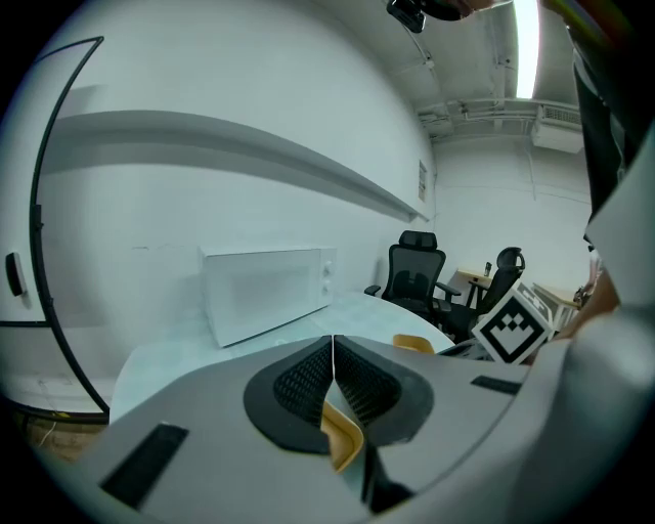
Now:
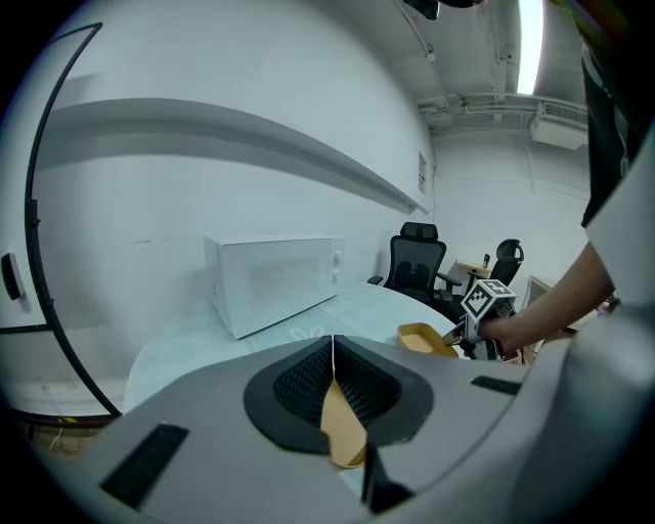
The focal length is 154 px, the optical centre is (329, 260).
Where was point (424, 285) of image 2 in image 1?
[423, 294]
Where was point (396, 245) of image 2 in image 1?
[395, 254]
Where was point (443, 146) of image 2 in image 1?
[444, 154]
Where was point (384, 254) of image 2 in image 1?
[382, 263]
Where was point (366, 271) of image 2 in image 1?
[364, 280]
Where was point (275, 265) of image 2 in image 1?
[262, 276]
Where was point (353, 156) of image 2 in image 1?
[350, 165]
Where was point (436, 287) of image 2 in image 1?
[435, 296]
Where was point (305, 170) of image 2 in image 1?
[301, 179]
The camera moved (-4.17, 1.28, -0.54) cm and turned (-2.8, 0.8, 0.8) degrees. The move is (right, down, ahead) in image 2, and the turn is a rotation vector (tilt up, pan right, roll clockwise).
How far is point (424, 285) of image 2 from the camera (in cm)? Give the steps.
Same point in image 1: (423, 294)
Lens distortion: too large to triangulate
Depth by eye ≈ 126.8 cm
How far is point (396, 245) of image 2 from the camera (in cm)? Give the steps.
Same point in image 1: (395, 254)
Lens distortion: small
With the camera's turn undone = (395, 254) rotated by (2.8, -0.8, -0.8) degrees = (393, 246)
Parallax in x = 393 − 396 = -3 px, too small to triangulate
Depth by eye ≈ 144.2 cm
